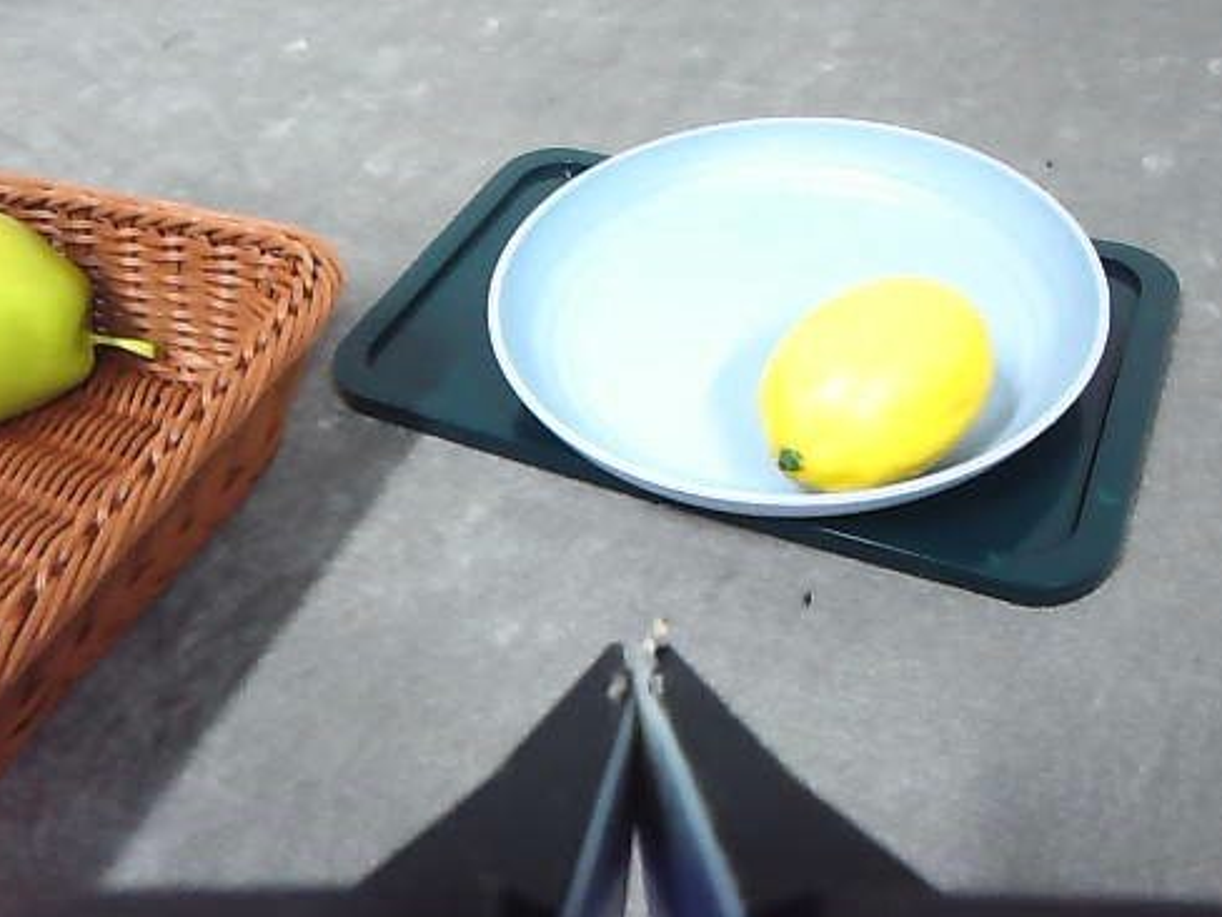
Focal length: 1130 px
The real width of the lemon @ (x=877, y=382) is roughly 6.7 centimetres.
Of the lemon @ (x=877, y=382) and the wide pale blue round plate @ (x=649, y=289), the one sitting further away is the wide pale blue round plate.
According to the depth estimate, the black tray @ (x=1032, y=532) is 32.1 centimetres from the camera.
